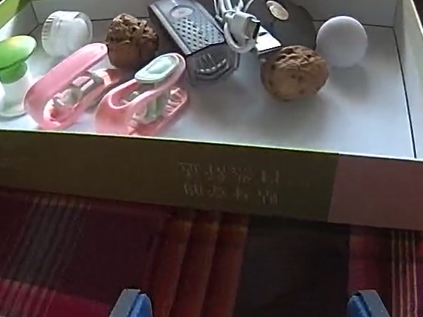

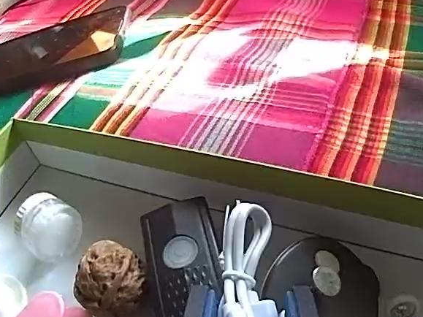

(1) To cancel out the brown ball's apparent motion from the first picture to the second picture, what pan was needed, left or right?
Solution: left
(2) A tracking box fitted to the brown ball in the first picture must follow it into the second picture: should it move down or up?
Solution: down
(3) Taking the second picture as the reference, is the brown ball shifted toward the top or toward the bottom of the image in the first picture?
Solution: toward the top
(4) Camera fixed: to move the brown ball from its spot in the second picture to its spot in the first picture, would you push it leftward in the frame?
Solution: no
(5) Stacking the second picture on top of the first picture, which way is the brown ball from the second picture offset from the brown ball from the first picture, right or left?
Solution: left
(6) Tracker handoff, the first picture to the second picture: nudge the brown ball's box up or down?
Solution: down
